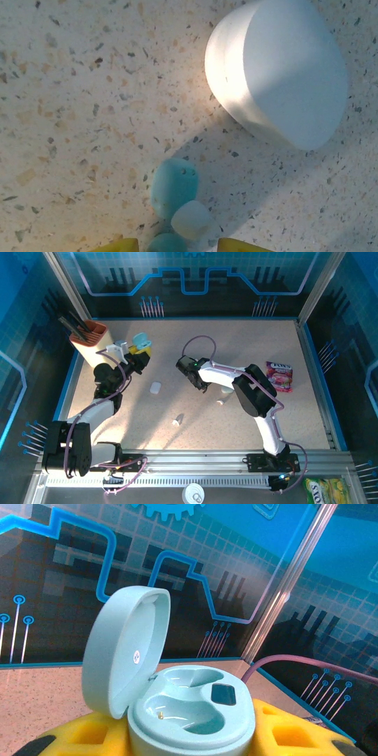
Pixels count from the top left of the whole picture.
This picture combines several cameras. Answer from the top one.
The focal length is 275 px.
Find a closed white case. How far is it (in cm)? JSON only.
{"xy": [278, 68], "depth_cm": 8.3}
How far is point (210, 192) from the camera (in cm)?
11.2
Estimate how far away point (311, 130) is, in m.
0.097
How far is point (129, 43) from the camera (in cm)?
8.5
